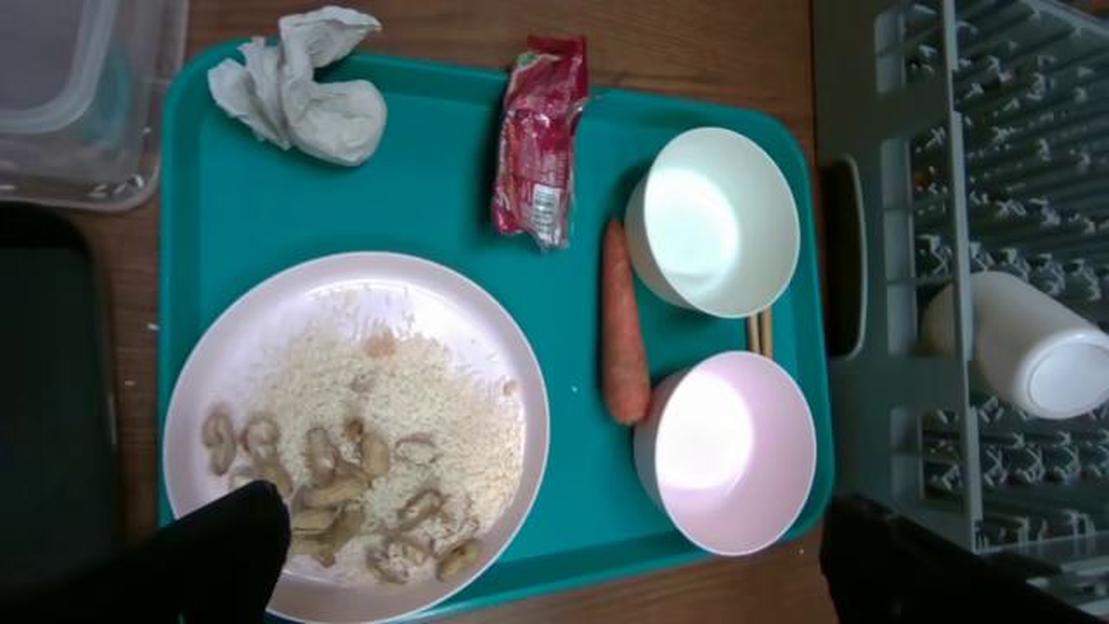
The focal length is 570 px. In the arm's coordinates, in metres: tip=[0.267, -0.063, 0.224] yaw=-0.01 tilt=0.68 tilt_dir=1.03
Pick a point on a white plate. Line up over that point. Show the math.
White plate: at (399, 286)
Spot straight below the gripper: (394, 421)
Gap right in the image ≈ 0.000 m
Gap up in the image ≈ 0.071 m
Image right, in the arm's axes = (cos(yaw), sin(yaw)) = (cos(-0.01), sin(-0.01)) = (1.000, -0.010)
Image up, in the arm's axes = (-sin(yaw), cos(yaw)) = (0.010, 1.000)
Move = gap right × image right + gap up × image up = 0.000 × (1.000, -0.010) + 0.071 × (0.010, 1.000) = (0.001, 0.071) m
Goal = tip + move = (0.267, -0.063) + (0.001, 0.071) = (0.268, 0.008) m
Length of the move = √(0.001² + 0.071²) = 0.071 m
Lined up to begin with (within 0.02 m)? 0.071 ≥ 0.02, so no
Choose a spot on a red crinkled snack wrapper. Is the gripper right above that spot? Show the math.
Red crinkled snack wrapper: at (548, 84)
Spot straight below the gripper: (394, 421)
Gap right in the image ≈ 0.080 m
Gap up in the image ≈ 0.199 m
Image right, in the arm's axes = (cos(yaw), sin(yaw)) = (cos(-0.01), sin(-0.01)) = (1.000, -0.010)
Image up, in the arm's axes = (-sin(yaw), cos(yaw)) = (0.010, 1.000)
Move = gap right × image right + gap up × image up = 0.080 × (1.000, -0.010) + 0.199 × (0.010, 1.000) = (0.082, 0.198) m
Goal = tip + move = (0.267, -0.063) + (0.082, 0.198) = (0.349, 0.135) m
Length of the move = √(0.082² + 0.198²) = 0.214 m
Lined up (within 0.02 m)? 0.214 ≥ 0.02, so no
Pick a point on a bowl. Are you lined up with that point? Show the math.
Bowl: at (725, 435)
Spot straight below the gripper: (394, 421)
Gap right in the image ≈ 0.213 m
Gap up in the image ≈ -0.014 m
Image right, in the arm's axes = (cos(yaw), sin(yaw)) = (cos(-0.01), sin(-0.01)) = (1.000, -0.010)
Image up, in the arm's axes = (-sin(yaw), cos(yaw)) = (0.010, 1.000)
Move = gap right × image right + gap up × image up = 0.213 × (1.000, -0.010) + (-0.014) × (0.010, 1.000) = (0.213, -0.016) m
Goal = tip + move = (0.267, -0.063) + (0.213, -0.016) = (0.480, -0.079) m
Length of the move = √(0.213² + (-0.016)²) = 0.214 m
Lined up (within 0.02 m)? 0.214 ≥ 0.02, so no
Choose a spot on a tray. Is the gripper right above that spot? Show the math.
Tray: at (267, 208)
Spot straight below the gripper: (394, 421)
Gap right in the image ≈ -0.068 m
Gap up in the image ≈ 0.109 m
Image right, in the arm's axes = (cos(yaw), sin(yaw)) = (cos(-0.01), sin(-0.01)) = (1.000, -0.010)
Image up, in the arm's axes = (-sin(yaw), cos(yaw)) = (0.010, 1.000)
Move = gap right × image right + gap up × image up = -0.068 × (1.000, -0.010) + 0.109 × (0.010, 1.000) = (-0.067, 0.110) m
Goal = tip + move = (0.267, -0.063) + (-0.067, 0.110) = (0.200, 0.047) m
Length of the move = √((-0.067)² + 0.110²) = 0.129 m
Lined up (within 0.02 m)? 0.129 ≥ 0.02, so no
